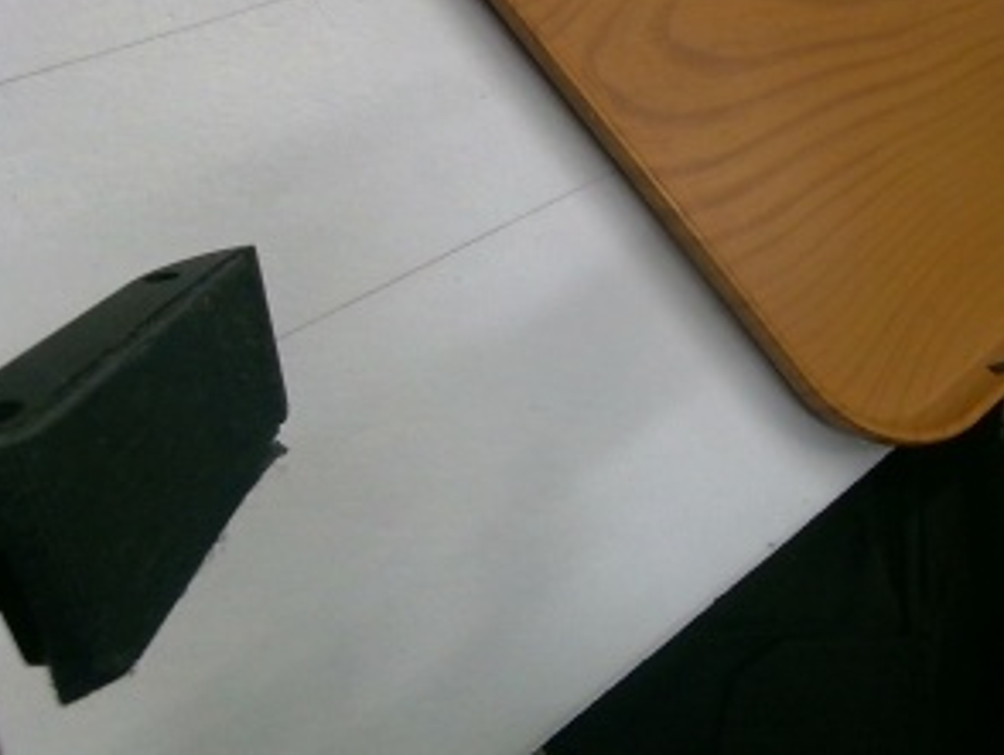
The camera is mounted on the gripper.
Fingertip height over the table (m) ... 0.077
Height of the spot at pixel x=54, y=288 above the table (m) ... 0.000
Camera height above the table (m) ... 0.170
